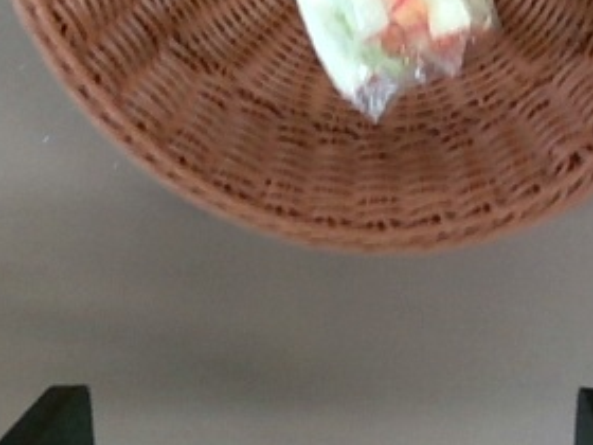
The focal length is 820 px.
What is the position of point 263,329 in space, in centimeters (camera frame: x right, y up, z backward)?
(-1.6, -5.8, -46.9)

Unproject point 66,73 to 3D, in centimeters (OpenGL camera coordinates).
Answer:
(-9.3, 6.2, -34.7)

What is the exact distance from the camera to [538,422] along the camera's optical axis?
0.475m

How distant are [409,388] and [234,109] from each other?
198mm

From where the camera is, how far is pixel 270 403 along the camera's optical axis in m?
0.496

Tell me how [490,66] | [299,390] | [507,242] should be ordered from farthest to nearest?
[299,390]
[507,242]
[490,66]

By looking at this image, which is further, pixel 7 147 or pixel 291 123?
pixel 7 147

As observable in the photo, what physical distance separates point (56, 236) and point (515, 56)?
0.259 meters

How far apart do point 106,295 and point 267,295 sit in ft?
0.293

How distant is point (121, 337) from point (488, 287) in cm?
20.7

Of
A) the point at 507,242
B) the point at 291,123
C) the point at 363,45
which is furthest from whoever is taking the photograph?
the point at 507,242

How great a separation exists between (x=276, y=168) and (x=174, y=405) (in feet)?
0.642

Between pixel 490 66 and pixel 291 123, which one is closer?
pixel 490 66

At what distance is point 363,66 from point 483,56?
0.426 feet

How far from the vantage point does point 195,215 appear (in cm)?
43.7

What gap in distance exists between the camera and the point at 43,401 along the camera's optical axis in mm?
149

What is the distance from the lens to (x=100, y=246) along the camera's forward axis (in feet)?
1.497

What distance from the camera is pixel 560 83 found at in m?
0.351

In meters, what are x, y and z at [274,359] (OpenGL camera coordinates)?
(-0.011, -0.076, -0.478)

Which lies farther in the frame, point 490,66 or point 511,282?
point 511,282

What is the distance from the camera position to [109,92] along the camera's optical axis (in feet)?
1.151

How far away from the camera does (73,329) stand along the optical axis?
0.488m

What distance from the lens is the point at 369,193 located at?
0.371m
